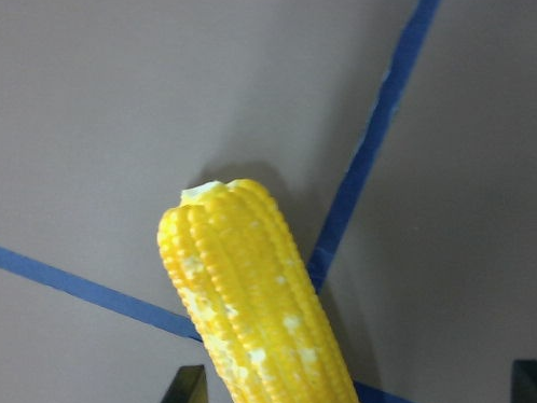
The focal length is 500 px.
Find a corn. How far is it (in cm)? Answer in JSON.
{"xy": [233, 263], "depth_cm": 17.6}
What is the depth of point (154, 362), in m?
0.238
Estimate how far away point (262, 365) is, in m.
0.184
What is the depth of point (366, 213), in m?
0.223
